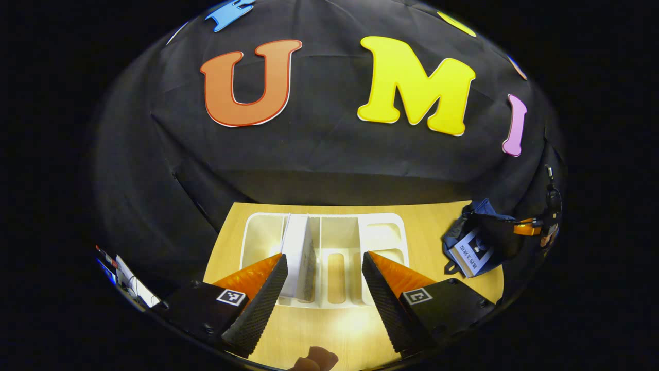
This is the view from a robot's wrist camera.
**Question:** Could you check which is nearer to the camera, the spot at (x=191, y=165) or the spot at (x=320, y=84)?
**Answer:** Of the spot at (x=191, y=165) and the spot at (x=320, y=84), the camera is closer to the spot at (x=320, y=84).

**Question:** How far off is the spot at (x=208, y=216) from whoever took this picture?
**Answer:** The spot at (x=208, y=216) appears at a camera distance of 68.1cm.

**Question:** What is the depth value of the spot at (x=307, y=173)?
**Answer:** The spot at (x=307, y=173) has a depth from the camera of 48.9cm.

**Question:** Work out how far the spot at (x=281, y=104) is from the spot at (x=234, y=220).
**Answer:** The real-world distance between the spot at (x=281, y=104) and the spot at (x=234, y=220) is approximately 48.0cm.

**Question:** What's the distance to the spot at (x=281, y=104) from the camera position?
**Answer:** The spot at (x=281, y=104) has a depth from the camera of 35.0cm.

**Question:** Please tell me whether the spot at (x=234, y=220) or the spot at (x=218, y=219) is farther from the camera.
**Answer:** Between the spot at (x=234, y=220) and the spot at (x=218, y=219), the greater distance from the camera belongs to the spot at (x=218, y=219).

